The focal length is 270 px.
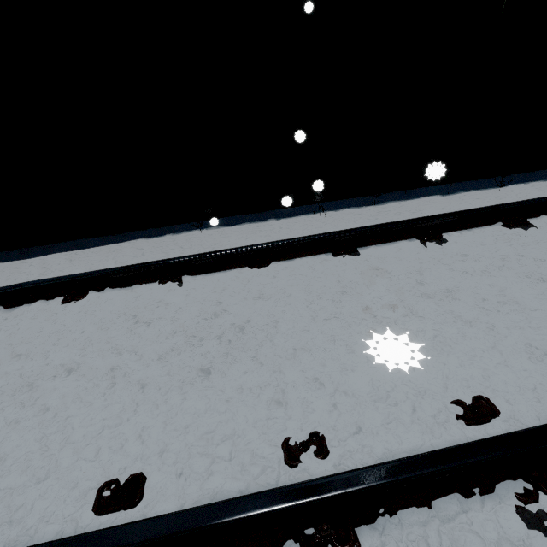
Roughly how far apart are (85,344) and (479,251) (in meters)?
3.53

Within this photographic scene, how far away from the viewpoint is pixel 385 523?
1.06 metres

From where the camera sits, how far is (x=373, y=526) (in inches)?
41.9

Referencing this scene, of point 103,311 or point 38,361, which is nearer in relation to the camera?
point 38,361

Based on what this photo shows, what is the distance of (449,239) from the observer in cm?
287

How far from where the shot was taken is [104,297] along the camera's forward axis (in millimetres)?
2592

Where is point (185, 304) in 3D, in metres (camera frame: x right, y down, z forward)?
(-0.76, 0.27, 2.37)

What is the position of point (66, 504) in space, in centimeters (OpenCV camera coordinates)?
(-91, 102, 121)

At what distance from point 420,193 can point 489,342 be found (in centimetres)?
333

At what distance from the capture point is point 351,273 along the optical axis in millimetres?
2547

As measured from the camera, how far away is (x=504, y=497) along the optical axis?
1091mm

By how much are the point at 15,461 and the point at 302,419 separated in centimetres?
149

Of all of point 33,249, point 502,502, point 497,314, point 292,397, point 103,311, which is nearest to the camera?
point 502,502

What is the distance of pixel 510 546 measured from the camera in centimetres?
99

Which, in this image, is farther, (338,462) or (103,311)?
(103,311)

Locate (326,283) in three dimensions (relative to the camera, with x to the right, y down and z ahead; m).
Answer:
(0.47, 0.09, 2.46)

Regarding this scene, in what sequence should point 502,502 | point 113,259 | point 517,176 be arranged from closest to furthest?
point 502,502 → point 113,259 → point 517,176

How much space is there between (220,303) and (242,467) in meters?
1.28

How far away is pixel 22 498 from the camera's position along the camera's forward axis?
125 cm

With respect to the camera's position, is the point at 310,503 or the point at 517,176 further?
the point at 517,176

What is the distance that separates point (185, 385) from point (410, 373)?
135 centimetres

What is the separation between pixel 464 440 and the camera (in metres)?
1.28

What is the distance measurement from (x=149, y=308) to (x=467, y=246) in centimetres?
310
